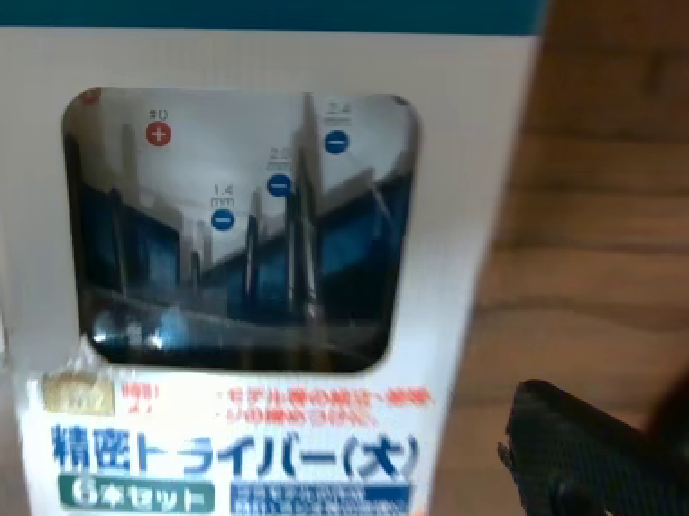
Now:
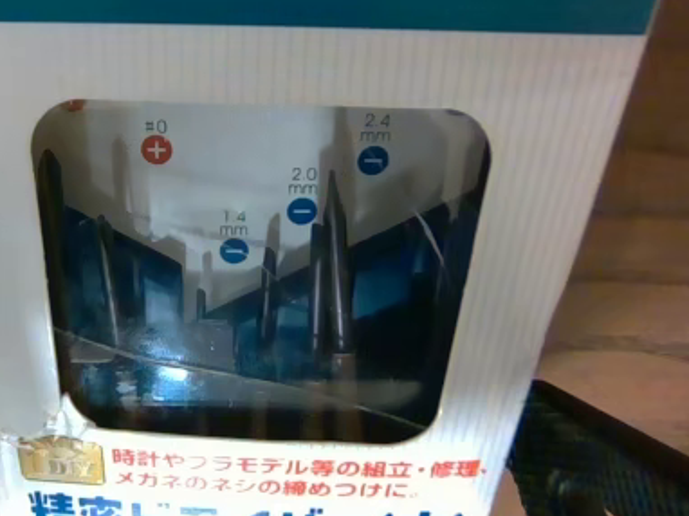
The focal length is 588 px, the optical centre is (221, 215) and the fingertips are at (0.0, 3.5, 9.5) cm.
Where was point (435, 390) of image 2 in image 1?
[387, 330]
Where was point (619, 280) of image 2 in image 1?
[546, 246]
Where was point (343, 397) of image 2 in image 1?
[314, 338]
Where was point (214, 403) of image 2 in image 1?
[207, 344]
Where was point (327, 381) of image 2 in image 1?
[301, 326]
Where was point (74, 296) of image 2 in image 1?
[90, 256]
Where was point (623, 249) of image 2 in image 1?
[547, 219]
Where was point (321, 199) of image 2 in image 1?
[294, 174]
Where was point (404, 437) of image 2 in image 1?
[364, 367]
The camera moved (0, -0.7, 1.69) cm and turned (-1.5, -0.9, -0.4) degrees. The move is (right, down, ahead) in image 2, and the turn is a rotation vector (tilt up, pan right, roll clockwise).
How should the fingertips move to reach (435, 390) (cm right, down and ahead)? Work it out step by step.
In image 1: (387, 330)
Lens distortion: small
Corrected for the turn = (387, 330) rotated by (1.5, 0.9, 0.4) degrees = (395, 316)
Parallax in y = 316 - 390 = -74 px
Pixels from centre = 316 - 215 = 101 px
Depth = (focal length * move down - pixels from centre * move ahead) / parallax = (588 * (-0.7) - 101 * 1.69) / (-74) = (-411.6 - 170.69) / (-74) = -582.29 / (-74) = 7.9 cm
Right of the camera = (x - centre x) * depth / focal length = (435 - 221) * 7.9 / 588 = 2.9 cm
Down from the camera = (y - centre y) * depth / focal length = (390 - 215) * 7.9 / 588 = 2.4 cm
Offset = (right, down, depth) - fingertips = (2.9, 2.4, 7.9) - (0.0, 3.5, 9.5) = (2.9, -1.1, -1.6) cm
Is that point where the fingertips would close? maybe
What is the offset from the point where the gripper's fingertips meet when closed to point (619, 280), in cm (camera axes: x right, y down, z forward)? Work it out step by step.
In image 1: (546, 246)
Lens distortion: small
Corrected for the turn = (546, 246) rotated by (1.5, 0.9, 0.4) degrees = (558, 233)
Parallax in x = 558 - 619 = -61 px
Pixels from centre = 558 - 221 = 337 px
Depth = (focal length * move right - pixels from centre * move ahead) / parallax = (588 * 0 - 337 * 1.69) / (-61) = (0 - 569.53) / (-61) = -569.53 / (-61) = 9.3 cm
Right of the camera = (x - centre x) * depth / focal length = (619 - 221) * 9.3 / 588 = 6.3 cm
Down from the camera = (y - centre y) * depth / focal length = (280 - 215) * 9.3 / 588 = 1.0 cm
Offset = (right, down, depth) - fingertips = (6.3, 1.0, 9.3) - (0.0, 3.5, 9.5) = (6.3, -2.5, -0.2) cm
Is that point where the fingertips would close? no
